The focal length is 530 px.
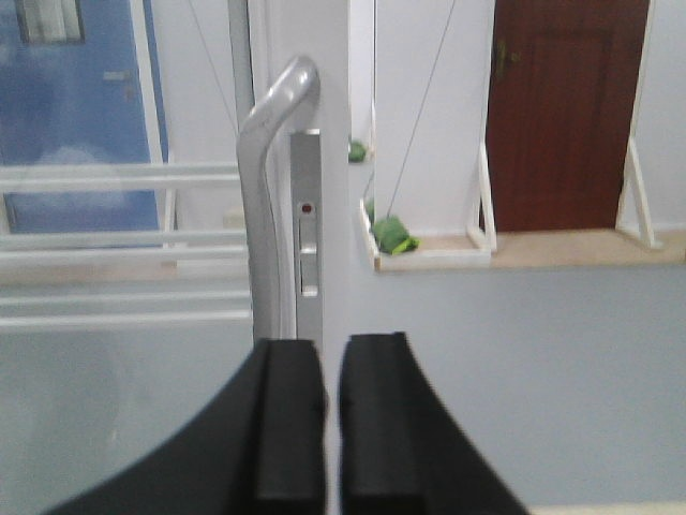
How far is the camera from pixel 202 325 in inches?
19.94

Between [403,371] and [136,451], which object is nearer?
[403,371]

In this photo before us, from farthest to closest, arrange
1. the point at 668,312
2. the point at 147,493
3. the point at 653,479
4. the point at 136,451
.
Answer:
1. the point at 668,312
2. the point at 653,479
3. the point at 136,451
4. the point at 147,493

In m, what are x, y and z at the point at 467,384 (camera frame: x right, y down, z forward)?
(0.468, 0.519, 1.829)

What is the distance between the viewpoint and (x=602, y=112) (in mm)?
2990

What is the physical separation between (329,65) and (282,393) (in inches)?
14.55

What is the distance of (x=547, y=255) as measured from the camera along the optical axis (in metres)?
2.909

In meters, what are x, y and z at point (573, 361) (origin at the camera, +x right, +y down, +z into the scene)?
(0.886, 0.466, 1.953)

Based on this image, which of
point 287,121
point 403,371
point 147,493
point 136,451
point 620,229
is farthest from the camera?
point 620,229

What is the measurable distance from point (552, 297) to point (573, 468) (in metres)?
1.117

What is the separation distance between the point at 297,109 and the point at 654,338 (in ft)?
7.089

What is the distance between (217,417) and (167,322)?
0.465 metres

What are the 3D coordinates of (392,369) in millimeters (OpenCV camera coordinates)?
(11, 25, 99)

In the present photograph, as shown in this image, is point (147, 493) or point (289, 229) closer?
point (147, 493)

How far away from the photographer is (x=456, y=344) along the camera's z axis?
2076mm

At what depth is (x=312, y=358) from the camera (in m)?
0.107

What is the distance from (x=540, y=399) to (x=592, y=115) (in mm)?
1903

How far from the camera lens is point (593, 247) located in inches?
118.09

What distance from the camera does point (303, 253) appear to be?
0.467 meters

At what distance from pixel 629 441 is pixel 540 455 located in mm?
280

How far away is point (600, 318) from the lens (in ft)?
7.397

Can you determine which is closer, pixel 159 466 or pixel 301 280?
pixel 159 466

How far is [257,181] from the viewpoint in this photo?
430 millimetres
